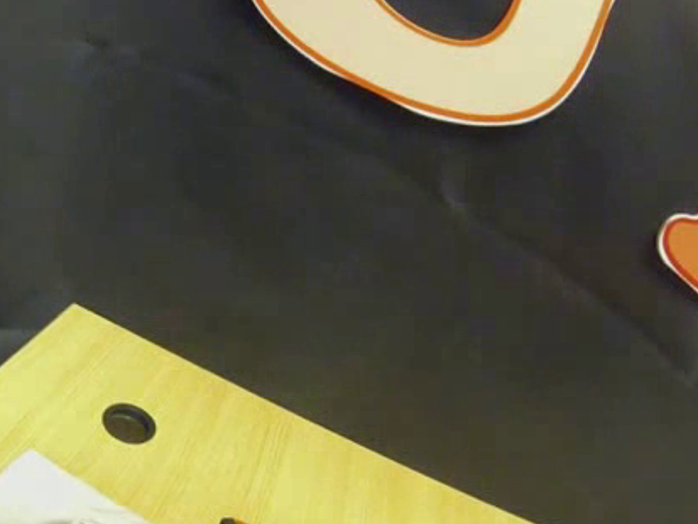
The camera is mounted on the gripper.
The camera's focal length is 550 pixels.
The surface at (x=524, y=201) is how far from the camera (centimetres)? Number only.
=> 38.9
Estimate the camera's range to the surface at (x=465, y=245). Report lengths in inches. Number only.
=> 16.1
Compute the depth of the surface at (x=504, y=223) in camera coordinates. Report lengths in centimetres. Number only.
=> 39.8
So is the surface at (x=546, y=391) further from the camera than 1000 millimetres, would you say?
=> nope
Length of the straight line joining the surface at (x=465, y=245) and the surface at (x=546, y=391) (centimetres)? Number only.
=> 16.6
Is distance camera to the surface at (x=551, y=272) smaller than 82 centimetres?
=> yep
